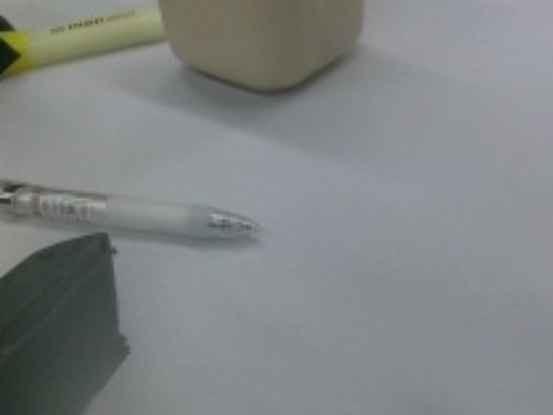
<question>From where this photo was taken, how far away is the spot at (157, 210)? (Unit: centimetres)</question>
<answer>Roughly 20.1 cm.</answer>
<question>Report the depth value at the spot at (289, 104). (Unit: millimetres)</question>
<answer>Roughly 263 mm.</answer>
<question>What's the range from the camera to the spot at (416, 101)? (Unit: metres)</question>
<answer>Roughly 0.255 m.</answer>
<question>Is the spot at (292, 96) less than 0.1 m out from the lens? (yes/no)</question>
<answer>No.</answer>
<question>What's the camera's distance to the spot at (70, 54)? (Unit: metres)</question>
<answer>Roughly 0.317 m.</answer>
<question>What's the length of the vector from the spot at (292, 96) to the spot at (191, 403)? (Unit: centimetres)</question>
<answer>Roughly 15.9 cm.</answer>
